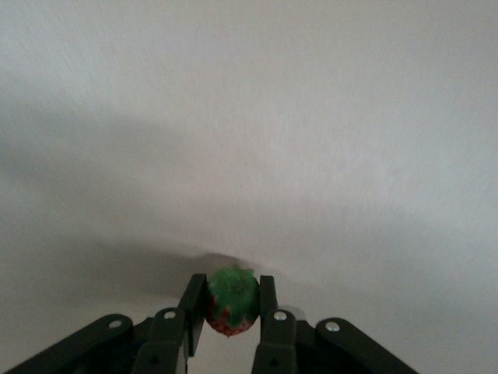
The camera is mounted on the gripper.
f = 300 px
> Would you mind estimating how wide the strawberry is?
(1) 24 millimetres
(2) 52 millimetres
1
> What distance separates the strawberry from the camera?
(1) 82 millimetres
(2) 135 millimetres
2
